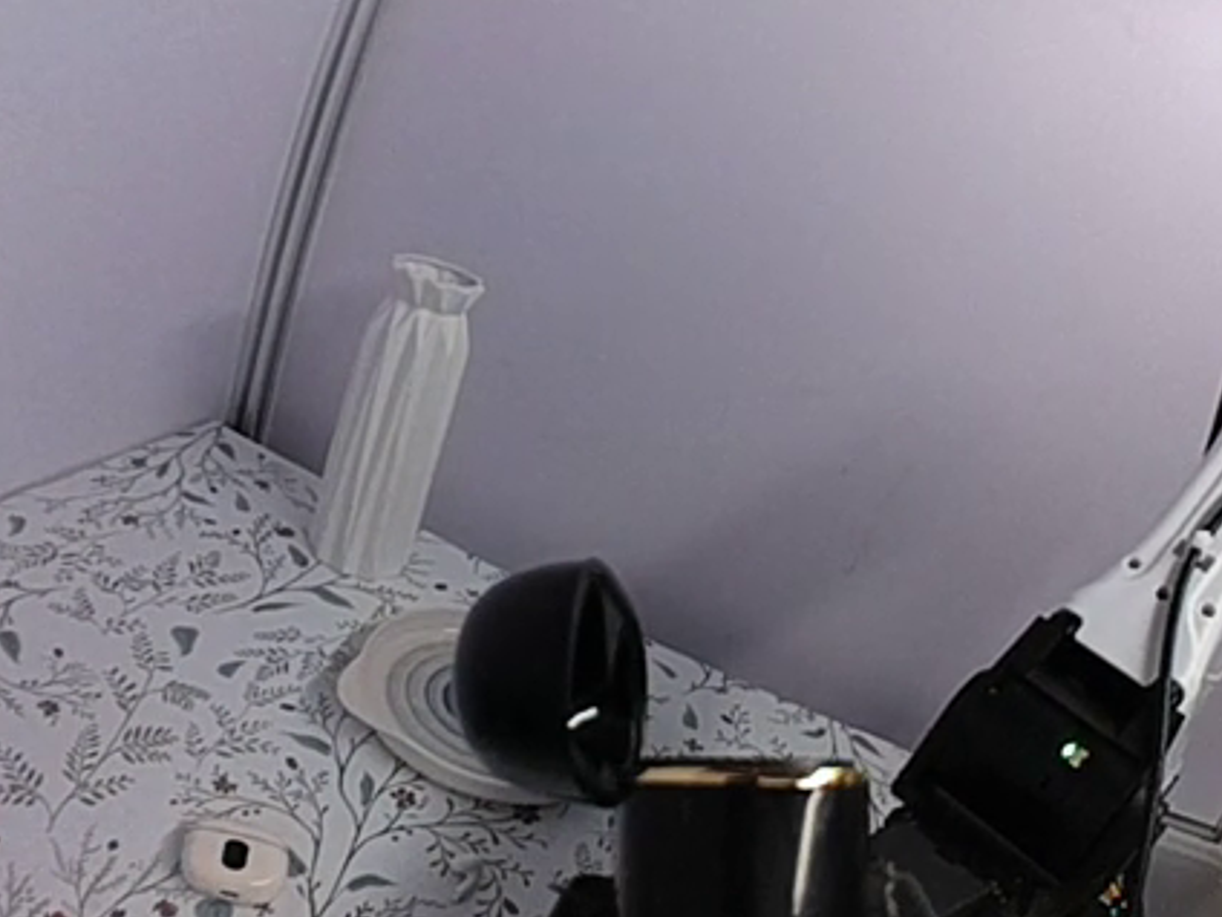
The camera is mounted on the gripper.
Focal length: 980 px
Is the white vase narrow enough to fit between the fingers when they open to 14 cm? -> Yep
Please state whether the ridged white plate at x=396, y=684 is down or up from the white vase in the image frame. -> Down
